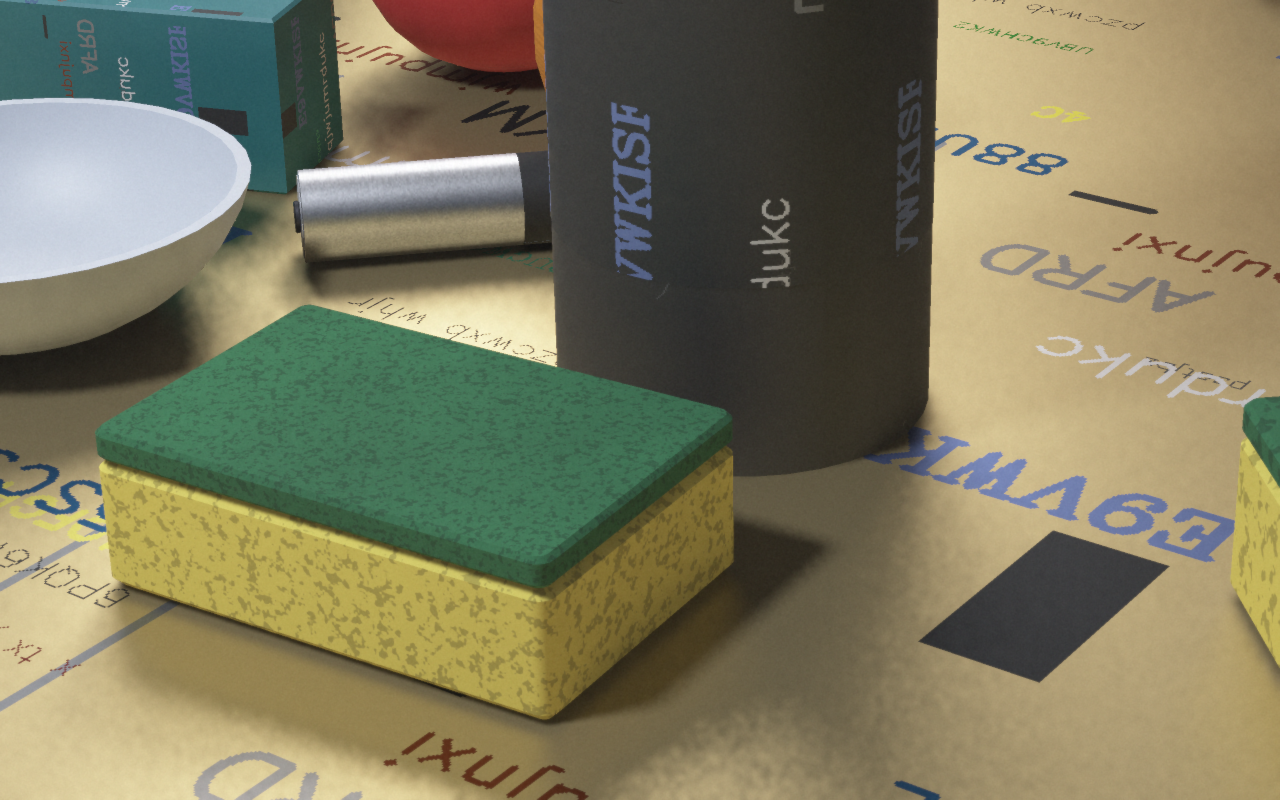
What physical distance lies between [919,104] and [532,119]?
0.675ft

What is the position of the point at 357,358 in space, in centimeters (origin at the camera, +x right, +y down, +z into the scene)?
(-5.3, -0.8, 54.7)

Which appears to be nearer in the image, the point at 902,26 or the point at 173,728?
the point at 173,728

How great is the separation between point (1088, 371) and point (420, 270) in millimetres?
154

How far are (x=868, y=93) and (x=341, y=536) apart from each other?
0.13 m

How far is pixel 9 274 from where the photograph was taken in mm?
655

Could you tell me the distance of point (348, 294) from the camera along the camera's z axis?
2.136 ft

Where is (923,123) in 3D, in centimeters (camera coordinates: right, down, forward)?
(5.4, -5.3, 56.0)

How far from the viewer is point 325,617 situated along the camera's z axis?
509 mm

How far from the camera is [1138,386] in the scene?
60.1cm

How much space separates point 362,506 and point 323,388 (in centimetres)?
4.7

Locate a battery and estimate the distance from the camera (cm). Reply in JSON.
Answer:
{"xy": [423, 206], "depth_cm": 65.7}

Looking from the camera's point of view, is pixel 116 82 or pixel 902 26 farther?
pixel 116 82

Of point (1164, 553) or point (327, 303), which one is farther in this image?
point (327, 303)

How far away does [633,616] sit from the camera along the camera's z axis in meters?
0.51

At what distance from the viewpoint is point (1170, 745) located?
0.48 metres

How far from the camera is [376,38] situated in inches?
31.62

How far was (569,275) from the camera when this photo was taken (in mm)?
575
